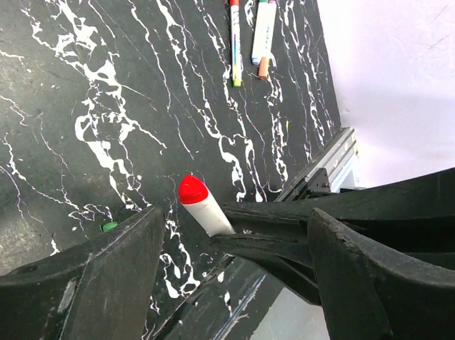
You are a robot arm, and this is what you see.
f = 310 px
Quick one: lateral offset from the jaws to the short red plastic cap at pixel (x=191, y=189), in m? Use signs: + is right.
-0.02
